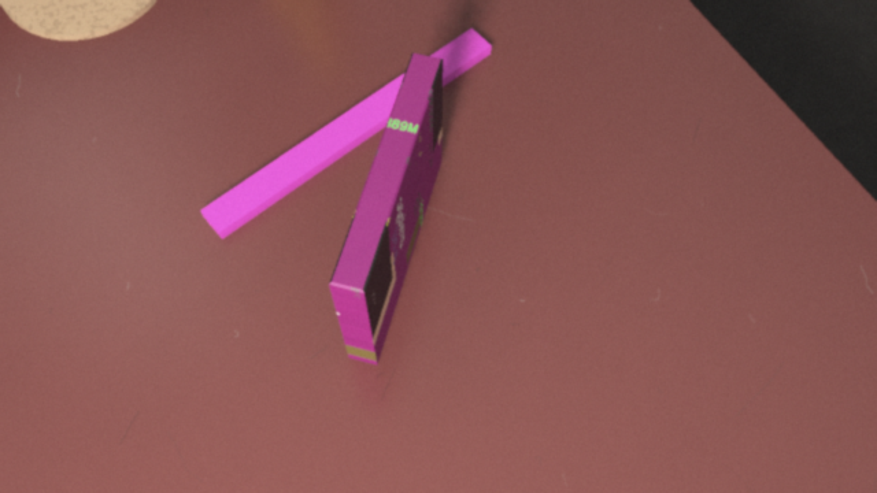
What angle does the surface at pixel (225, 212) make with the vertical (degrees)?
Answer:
90
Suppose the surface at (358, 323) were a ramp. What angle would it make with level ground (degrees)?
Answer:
90
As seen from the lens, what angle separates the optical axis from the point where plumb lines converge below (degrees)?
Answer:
27
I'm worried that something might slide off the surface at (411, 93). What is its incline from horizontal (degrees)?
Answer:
0
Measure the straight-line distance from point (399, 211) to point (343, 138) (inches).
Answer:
4
